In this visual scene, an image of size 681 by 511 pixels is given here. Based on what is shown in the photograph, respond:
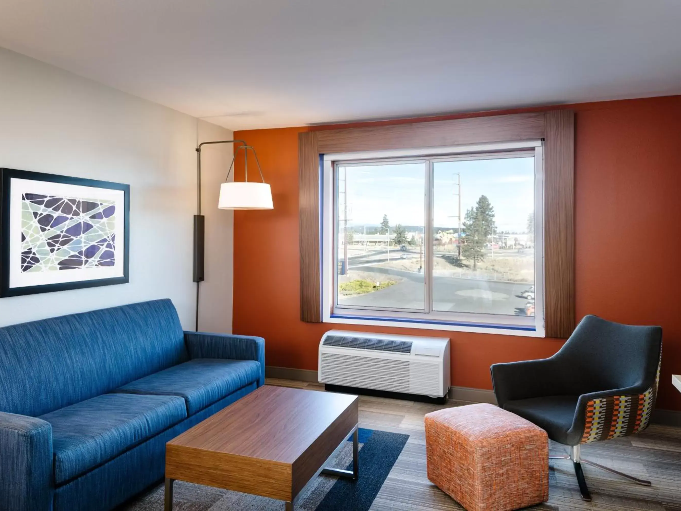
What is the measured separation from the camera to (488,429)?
8.37 ft

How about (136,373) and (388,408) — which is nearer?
(136,373)

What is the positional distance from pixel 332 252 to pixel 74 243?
2293 mm

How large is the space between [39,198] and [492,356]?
3.58 m

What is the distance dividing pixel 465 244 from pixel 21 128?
11.3 feet

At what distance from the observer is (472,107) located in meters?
4.09

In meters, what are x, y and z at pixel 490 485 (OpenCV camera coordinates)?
(0.74, 1.13, 2.44)

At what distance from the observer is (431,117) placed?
4359mm

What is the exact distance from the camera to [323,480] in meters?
2.83

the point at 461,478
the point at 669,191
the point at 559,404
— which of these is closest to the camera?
the point at 461,478

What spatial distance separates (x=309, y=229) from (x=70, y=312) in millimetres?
2161

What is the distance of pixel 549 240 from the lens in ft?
13.0

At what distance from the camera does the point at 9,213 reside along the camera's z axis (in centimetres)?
286

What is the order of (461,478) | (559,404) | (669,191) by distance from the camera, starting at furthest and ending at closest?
(669,191) > (559,404) > (461,478)

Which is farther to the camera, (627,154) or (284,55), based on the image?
(627,154)

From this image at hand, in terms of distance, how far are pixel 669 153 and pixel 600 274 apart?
1.03 metres

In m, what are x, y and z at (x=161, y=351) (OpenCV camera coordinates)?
(-1.34, 0.72, 3.68)

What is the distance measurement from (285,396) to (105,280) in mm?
1613

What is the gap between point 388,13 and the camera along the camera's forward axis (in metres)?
2.38

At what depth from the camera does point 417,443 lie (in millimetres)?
3356

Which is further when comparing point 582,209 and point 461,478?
point 582,209

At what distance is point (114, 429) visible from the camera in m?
2.44

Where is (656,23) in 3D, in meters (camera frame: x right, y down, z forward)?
(1.59, -1.17, 2.49)
